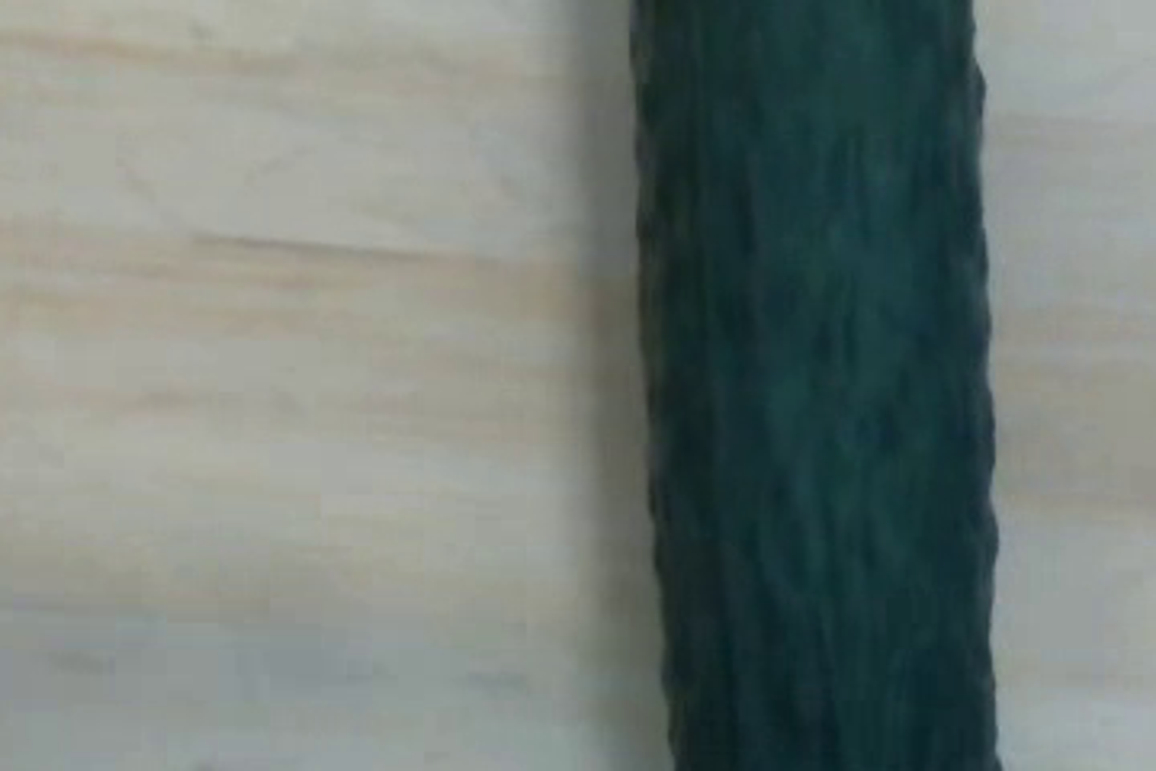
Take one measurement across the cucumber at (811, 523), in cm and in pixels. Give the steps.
Actual span ≈ 3.7 cm
Opposite edges: (652, 531), (992, 516)
Span in the image = √((992 − 652)² + (531 − 516)²) = 340 px
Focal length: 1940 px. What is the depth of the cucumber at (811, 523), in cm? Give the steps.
Depth = focal length × actual span ÷ span in the image = 1940 × 3.7 ÷ 340 = 21.1 cm
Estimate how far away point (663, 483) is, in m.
0.220
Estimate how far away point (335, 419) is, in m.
0.241
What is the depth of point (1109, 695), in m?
0.234
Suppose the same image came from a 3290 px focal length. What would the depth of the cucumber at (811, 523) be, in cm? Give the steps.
Depth = focal length × actual span ÷ span in the image = 3290 × 3.7 ÷ 340 = 35.8 cm
